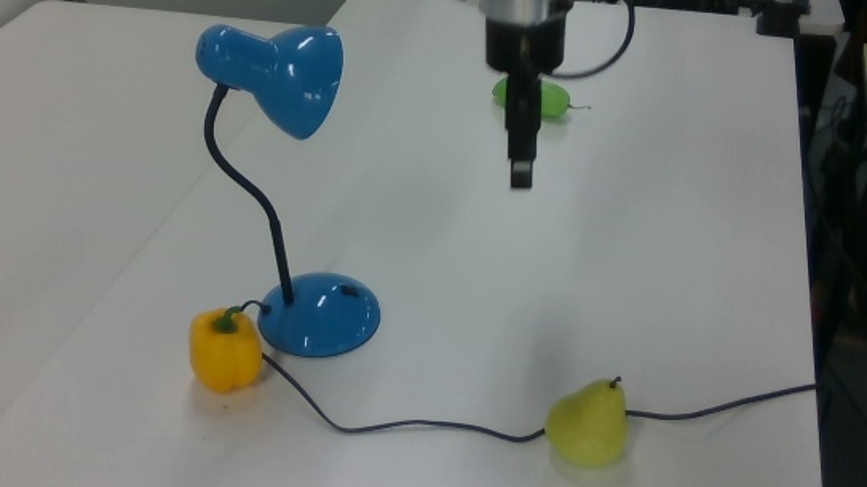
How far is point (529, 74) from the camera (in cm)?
90.6
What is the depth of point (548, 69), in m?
0.908
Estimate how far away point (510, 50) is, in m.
0.899
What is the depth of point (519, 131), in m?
0.905
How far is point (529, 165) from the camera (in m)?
0.949
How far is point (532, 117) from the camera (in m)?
0.896
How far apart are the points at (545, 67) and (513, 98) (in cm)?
4.0
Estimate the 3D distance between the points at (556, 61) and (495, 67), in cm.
5.6
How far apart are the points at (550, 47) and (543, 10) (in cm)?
4.1
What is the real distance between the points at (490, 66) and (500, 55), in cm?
2.0
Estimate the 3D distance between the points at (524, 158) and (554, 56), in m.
0.098
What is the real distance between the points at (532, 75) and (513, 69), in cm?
1.9
